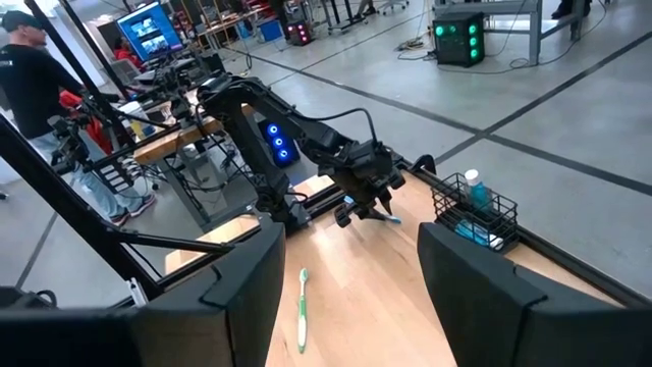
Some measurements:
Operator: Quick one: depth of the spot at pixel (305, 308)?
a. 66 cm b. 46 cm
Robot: a. 66 cm
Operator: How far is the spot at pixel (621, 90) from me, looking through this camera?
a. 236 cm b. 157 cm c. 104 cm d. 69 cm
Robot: a. 236 cm
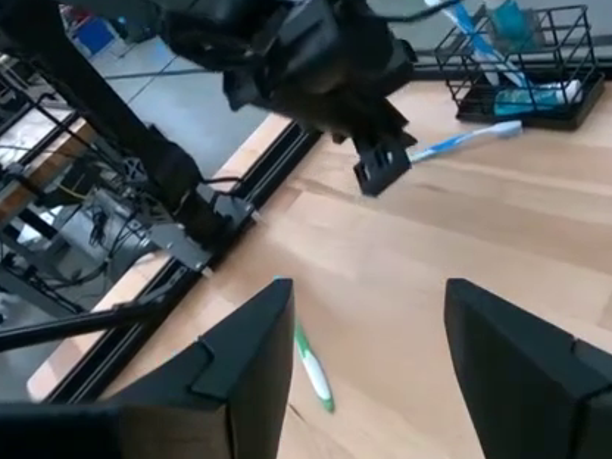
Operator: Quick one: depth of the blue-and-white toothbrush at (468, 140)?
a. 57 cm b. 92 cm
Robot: a. 57 cm
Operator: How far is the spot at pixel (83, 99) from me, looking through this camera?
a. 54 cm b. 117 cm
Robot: a. 54 cm
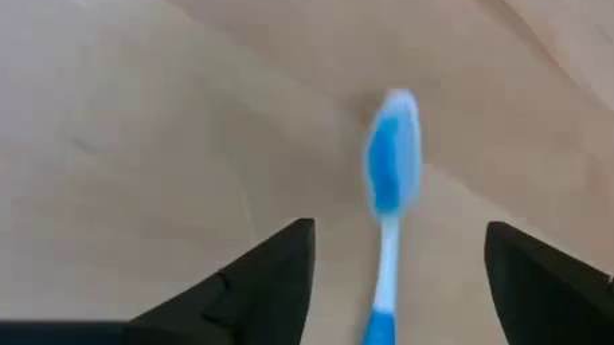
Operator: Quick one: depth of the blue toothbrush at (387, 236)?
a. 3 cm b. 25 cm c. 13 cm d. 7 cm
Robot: c. 13 cm
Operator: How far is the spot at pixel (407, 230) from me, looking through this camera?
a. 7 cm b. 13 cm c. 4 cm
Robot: b. 13 cm
